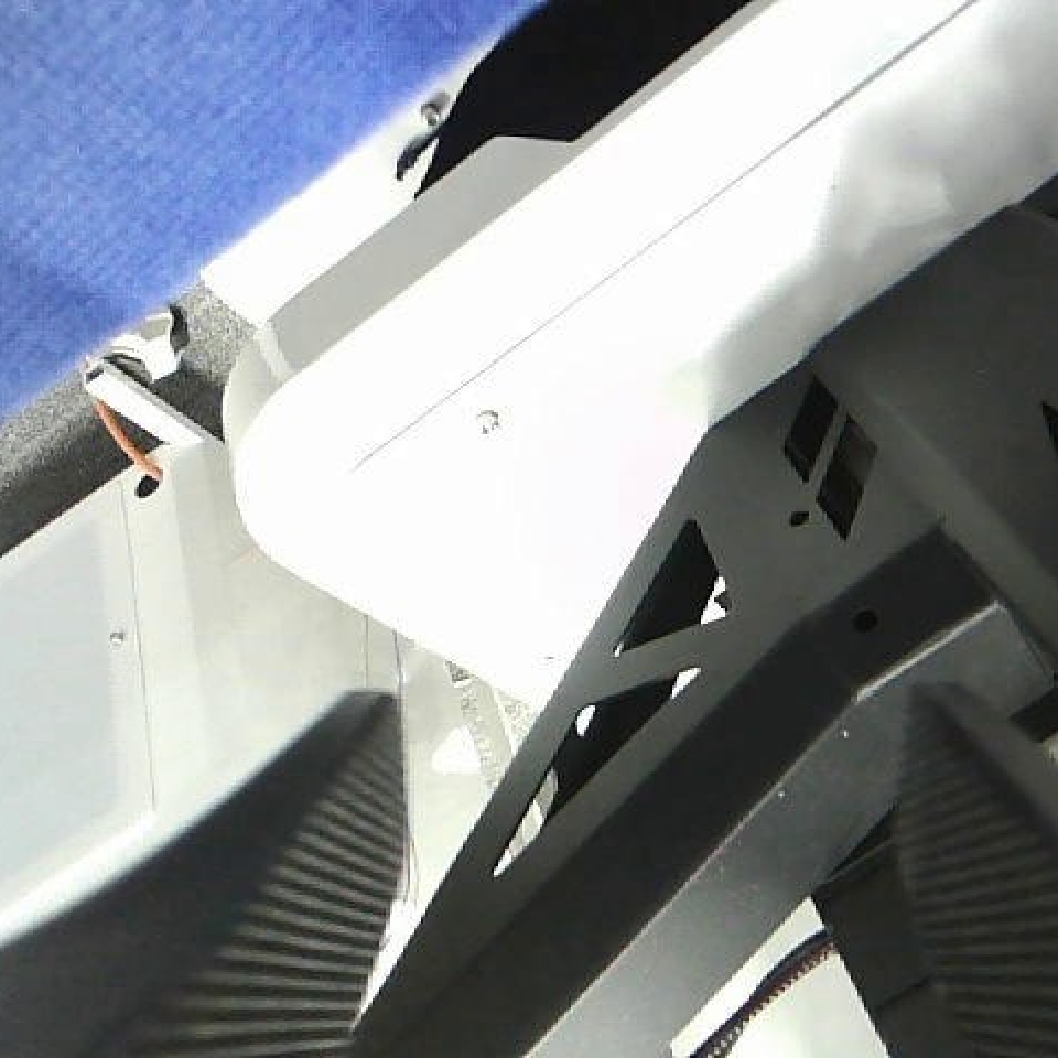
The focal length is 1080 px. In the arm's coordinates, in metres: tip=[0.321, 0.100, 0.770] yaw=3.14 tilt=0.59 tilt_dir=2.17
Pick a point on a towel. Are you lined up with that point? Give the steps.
Towel: pixel (173, 179)
Going straight down, the gripper lands at: (534, 487)
Error right in the image ≈ -0.030 m
Error up in the image ≈ 0.055 m
Image right, in the arm's axes = (cos(yaw), sin(yaw)) = (cos(3.14), sin(3.14)) = (-1.000, 0.002)
Image up, in the arm's axes = (-sin(yaw), cos(yaw)) = (-0.002, -1.000)
Move = error right * image right + error up * image up = -0.030 * (-1.000, 0.002) + 0.055 * (-0.002, -1.000) = (0.030, -0.055) m
New position = tip + move = (0.321, 0.100) + (0.030, -0.055) = (0.351, 0.045) m
Length of the move = sqrt(0.030^2 + (-0.055)^2) = 0.063 m
Lined up (within 0.02 m)? 0.063 >= 0.02, so no
